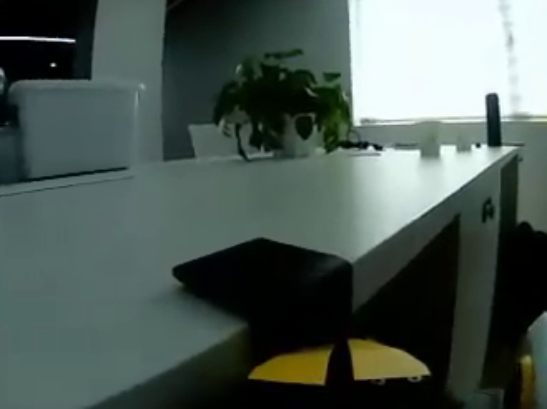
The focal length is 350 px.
between point (113, 90) and point (366, 5) which is further from camera
Answer in a sentence. Point (366, 5) is the more distant one.
between point (542, 393) and point (421, 17) which is further from camera
Answer in a sentence. Point (421, 17) is the more distant one.
between point (142, 333) and point (492, 47) which is further from camera
Answer in a sentence. Point (492, 47) is the more distant one.
